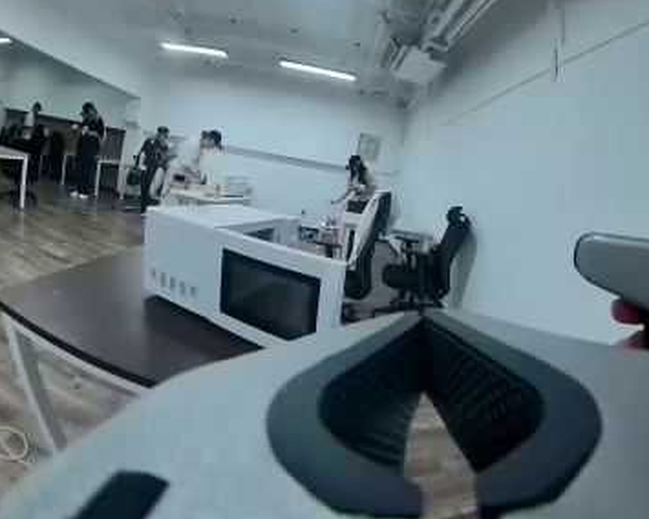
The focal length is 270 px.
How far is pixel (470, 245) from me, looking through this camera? 2.25 metres
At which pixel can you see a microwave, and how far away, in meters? (249, 275), 0.68 metres
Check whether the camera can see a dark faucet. nope
